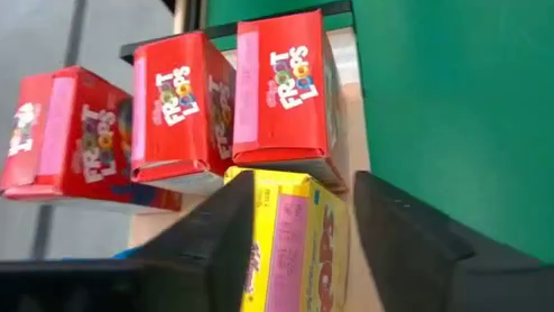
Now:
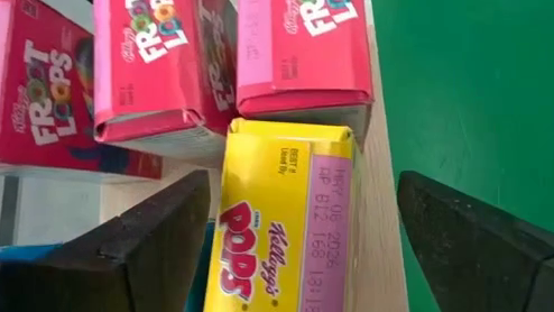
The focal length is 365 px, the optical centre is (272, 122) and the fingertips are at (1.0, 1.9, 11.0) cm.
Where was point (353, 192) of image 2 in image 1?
[311, 221]
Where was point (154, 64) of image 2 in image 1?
[175, 126]
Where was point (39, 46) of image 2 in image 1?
[93, 108]
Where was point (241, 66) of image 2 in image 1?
[236, 129]
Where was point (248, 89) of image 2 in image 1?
[240, 145]
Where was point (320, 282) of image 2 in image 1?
[282, 284]
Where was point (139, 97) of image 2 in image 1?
[164, 150]
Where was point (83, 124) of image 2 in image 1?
[121, 166]
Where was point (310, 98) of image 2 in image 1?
[282, 153]
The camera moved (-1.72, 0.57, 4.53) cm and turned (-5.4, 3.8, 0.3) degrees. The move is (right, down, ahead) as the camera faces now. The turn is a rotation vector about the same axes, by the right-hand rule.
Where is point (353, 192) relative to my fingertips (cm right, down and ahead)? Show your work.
Same point in image 1: (311, 221)
Lens distortion: small
Corrected for the turn = (311, 221) rotated by (5.4, -3.8, -0.3) degrees = (287, 184)
Shift in x = 287 - 353 = -66 px
Pixels from centre = 287 - 272 = 15 px
Depth = (focal length * move right - pixels from centre * move ahead) / shift = (365 * (-1.72) - 15 * 4.53) / (-66) = (-627.8 - 67.95) / (-66) = -695.75 / (-66) = 10.5 cm
Right of the camera = (x - centre x) * depth / focal length = (353 - 272) * 10.5 / 365 = 2.3 cm
Down from the camera = (y - centre y) * depth / focal length = (192 - 122) * 10.5 / 365 = 2.0 cm
Offset = (right, down, depth) - fingertips = (2.3, 2.0, 10.5) - (1.0, 1.9, 11.0) = (1.3, 0.1, -0.5) cm
Between the fingers? yes
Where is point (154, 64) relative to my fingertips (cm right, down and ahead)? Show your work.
Same point in image 1: (175, 126)
Lens distortion: small
Corrected for the turn = (175, 126) rotated by (5.4, -3.8, -0.3) degrees = (148, 92)
Shift in y = 92 - 64 = 28 px
Pixels from centre = 92 - 122 = -30 px
Depth = (focal length * move down - pixels from centre * move ahead) / shift = (365 * 0.57 - (-30) * 4.53) / 28 = (208.05 - (-135.9)) / 28 = 343.95 / 28 = 12.3 cm
Right of the camera = (x - centre x) * depth / focal length = (154 - 272) * 12.3 / 365 = -4.0 cm
Down from the camera = (y - centre y) * depth / focal length = (64 - 122) * 12.3 / 365 = -2.0 cm
Offset = (right, down, depth) - fingertips = (-4.0, -2.0, 12.3) - (1.0, 1.9, 11.0) = (-5.0, -3.9, 1.3) cm
Between the fingers? no
